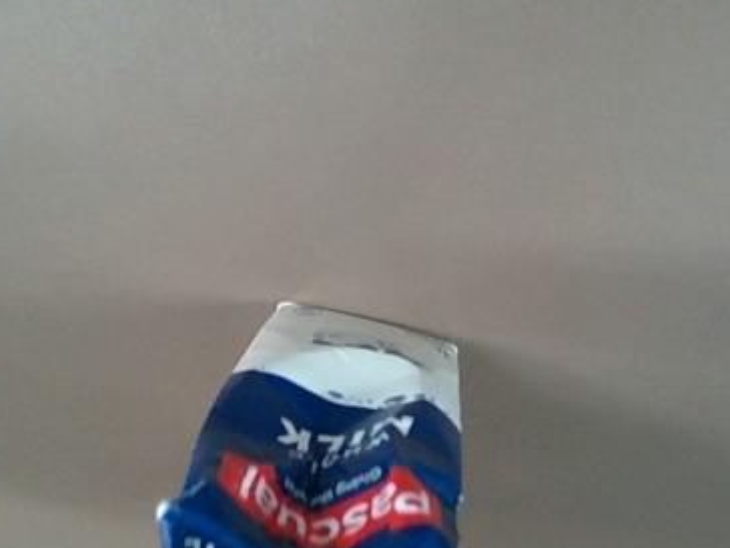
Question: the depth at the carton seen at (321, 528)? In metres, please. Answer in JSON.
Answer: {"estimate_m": 0.165}

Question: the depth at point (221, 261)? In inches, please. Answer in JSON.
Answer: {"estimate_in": 12.5}

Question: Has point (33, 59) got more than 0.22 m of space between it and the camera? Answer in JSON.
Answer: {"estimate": true}

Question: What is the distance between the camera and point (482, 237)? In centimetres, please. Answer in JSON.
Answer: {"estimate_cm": 30.5}

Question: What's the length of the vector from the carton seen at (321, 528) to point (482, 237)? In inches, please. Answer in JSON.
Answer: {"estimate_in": 6.5}

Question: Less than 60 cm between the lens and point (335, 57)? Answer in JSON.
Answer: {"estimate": true}

